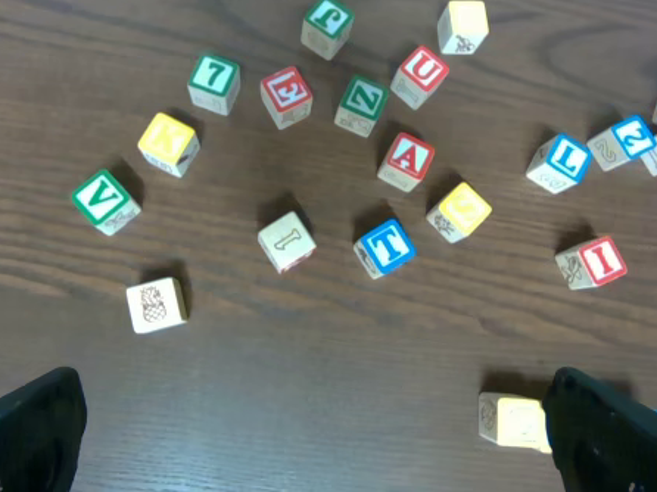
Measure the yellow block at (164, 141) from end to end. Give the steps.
Physical size ≈ 2.9 cm
Endpoints: (156, 157), (176, 120)
Size in the image = √((176 − 156)² + (157 − 120)²) = 42 px
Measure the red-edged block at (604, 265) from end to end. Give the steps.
Physical size ≈ 3.0 cm
Endpoints: (593, 242), (612, 280)
Size in the image = √((612 − 593)² + (280 − 242)²) = 42 px
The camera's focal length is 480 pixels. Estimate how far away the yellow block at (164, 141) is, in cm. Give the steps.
Distance from the camera = focal length × physical size / size in the image = 480 × 2.9 / 42 = 33.1 cm
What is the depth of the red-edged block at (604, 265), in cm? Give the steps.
Distance from the camera = focal length × physical size / size in the image = 480 × 3.0 / 42 = 34.3 cm
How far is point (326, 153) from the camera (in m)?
0.377
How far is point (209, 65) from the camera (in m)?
0.352
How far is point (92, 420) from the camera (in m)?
0.321
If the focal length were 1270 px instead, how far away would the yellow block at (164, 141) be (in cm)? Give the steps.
Distance from the camera = focal length × physical size / size in the image = 1270 × 2.9 / 42 = 87.7 cm
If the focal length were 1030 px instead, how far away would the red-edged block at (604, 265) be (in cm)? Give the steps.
Distance from the camera = focal length × physical size / size in the image = 1030 × 3.0 / 42 = 73.6 cm
